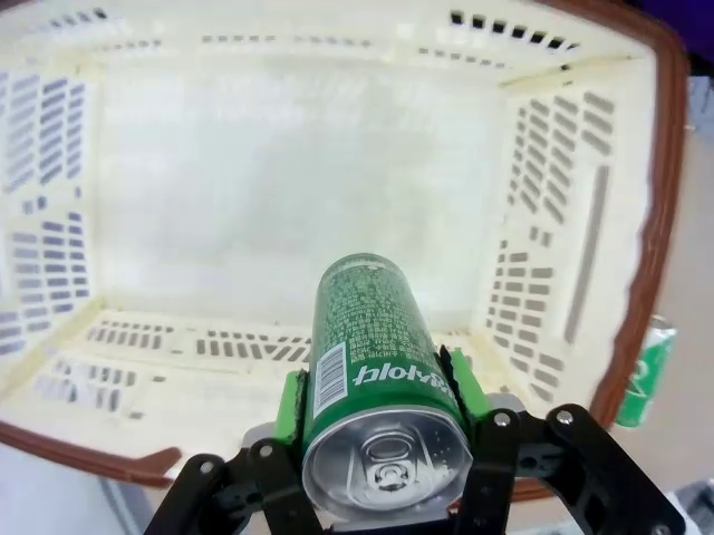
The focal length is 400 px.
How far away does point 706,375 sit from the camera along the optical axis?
43.8cm

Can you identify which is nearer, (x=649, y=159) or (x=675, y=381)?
(x=649, y=159)

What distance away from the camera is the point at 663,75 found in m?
0.127

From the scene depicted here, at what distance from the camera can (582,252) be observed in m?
0.209

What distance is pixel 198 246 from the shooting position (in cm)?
33.4

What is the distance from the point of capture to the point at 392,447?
10.2 centimetres

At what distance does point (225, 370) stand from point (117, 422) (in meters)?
0.091

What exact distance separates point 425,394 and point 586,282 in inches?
5.91

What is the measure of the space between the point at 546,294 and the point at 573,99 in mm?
129

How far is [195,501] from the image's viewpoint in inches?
3.28

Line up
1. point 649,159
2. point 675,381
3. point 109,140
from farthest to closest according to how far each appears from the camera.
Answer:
point 675,381 → point 109,140 → point 649,159

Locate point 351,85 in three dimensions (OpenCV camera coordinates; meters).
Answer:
(-0.010, -0.163, 0.300)

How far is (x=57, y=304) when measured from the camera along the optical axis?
0.265 metres

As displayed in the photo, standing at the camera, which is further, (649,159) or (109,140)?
(109,140)

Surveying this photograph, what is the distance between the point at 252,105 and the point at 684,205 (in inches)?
18.29

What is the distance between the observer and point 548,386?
0.232 m

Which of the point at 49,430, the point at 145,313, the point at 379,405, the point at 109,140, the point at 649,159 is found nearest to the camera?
the point at 379,405

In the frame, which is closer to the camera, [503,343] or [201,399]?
[201,399]

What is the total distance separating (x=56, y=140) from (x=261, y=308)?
0.233 m

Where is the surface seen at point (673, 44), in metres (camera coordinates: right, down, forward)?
(0.138, -0.108, 0.117)

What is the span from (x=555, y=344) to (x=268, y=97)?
0.283 meters

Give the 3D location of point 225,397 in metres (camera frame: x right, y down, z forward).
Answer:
(-0.091, 0.073, 0.247)

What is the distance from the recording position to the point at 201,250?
0.336 m
